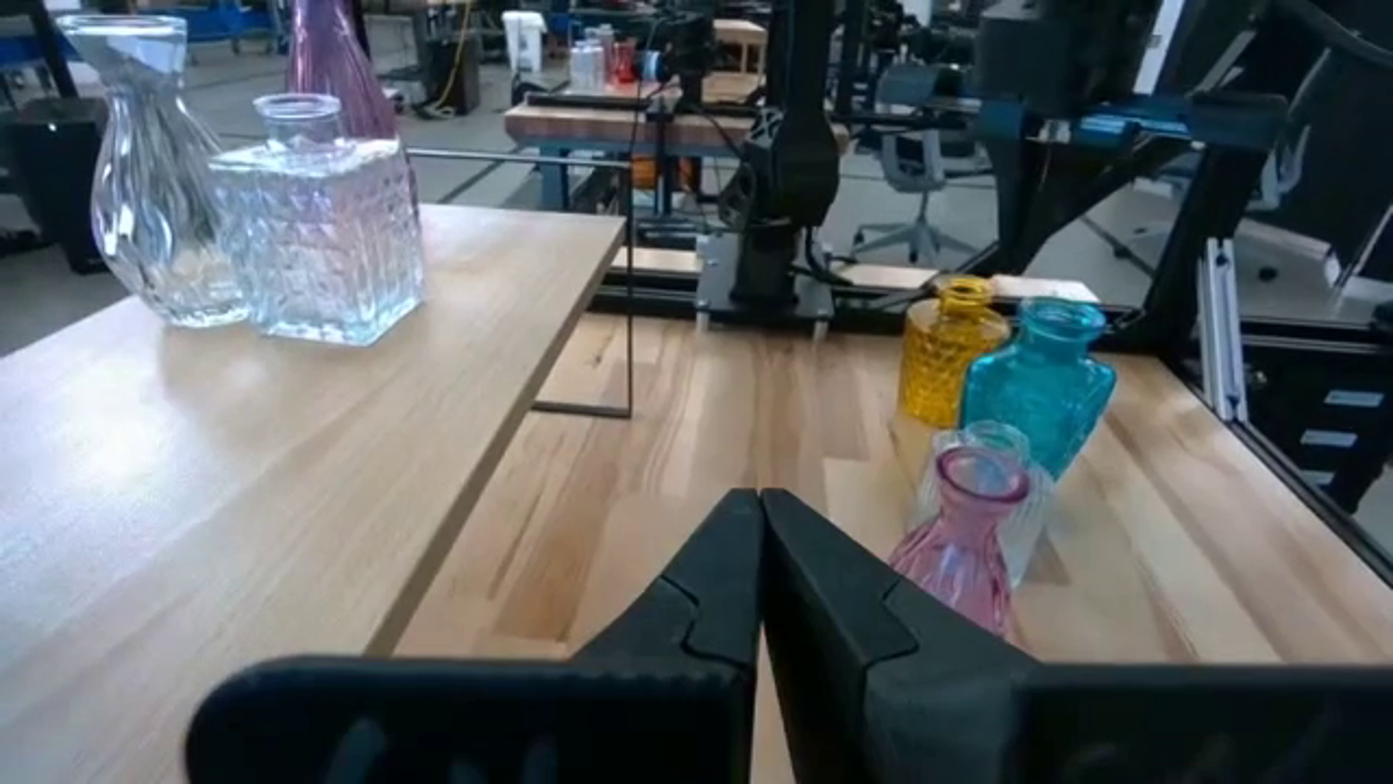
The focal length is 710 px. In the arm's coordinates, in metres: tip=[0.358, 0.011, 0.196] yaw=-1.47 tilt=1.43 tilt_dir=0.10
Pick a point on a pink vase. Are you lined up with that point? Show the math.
Pink vase: pixel (945, 556)
Going straight down, the gripper lands: below the image
Error right in the image: about 0.099 m
Error up in the image: about 0.149 m
Image right, in the arm's axes = (cos(yaw), sin(yaw)) = (cos(-1.47), sin(-1.47)) = (0.101, -0.995)
Image up, in the arm's axes = (-sin(yaw), cos(yaw)) = (0.995, 0.101)
Move = error right * image right + error up * image up = 0.099 * (0.101, -0.995) + 0.149 * (0.995, 0.101) = (0.158, -0.083) m
Target = tip + move = (0.358, 0.011) + (0.158, -0.083) = (0.516, -0.072) m
Length of the move = sqrt(0.158^2 + (-0.083)^2) = 0.178 m
Lined up (within 0.02 m)? 0.178 >= 0.02, so no
